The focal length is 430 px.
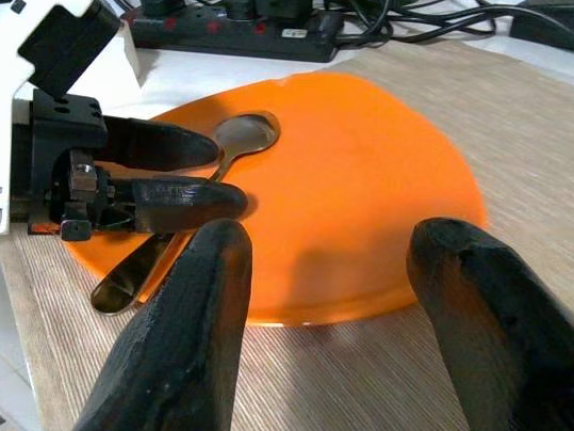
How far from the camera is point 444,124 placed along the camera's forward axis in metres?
0.294

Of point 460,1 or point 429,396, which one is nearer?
point 429,396

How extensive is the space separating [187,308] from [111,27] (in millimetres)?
136

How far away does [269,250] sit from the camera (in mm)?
210

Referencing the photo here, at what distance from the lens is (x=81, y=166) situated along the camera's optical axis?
17.6 cm

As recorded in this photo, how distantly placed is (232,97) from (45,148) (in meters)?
0.171

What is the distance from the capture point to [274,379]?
0.163 metres

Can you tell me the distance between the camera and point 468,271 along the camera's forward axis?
0.074 metres

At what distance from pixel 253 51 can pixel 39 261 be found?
11.33 inches

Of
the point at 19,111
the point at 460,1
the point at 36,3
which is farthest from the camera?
the point at 460,1

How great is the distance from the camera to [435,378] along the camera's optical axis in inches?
6.18

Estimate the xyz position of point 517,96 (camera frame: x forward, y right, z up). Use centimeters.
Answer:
(31.9, 17.8, 9.2)

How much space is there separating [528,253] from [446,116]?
136mm

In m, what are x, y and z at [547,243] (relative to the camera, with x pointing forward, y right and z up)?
(0.203, 0.127, -0.014)

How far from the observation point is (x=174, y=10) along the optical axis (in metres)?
0.469

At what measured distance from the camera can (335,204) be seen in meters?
0.230

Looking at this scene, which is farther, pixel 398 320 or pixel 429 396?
pixel 398 320

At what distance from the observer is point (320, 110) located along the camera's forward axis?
0.305 meters

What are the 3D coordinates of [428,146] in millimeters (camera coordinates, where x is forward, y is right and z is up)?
(257, 87, 42)

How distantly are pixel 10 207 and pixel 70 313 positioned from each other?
0.057 meters

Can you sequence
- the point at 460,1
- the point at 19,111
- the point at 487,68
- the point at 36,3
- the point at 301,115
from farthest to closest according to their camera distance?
1. the point at 460,1
2. the point at 487,68
3. the point at 301,115
4. the point at 19,111
5. the point at 36,3

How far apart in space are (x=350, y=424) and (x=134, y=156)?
0.183 metres
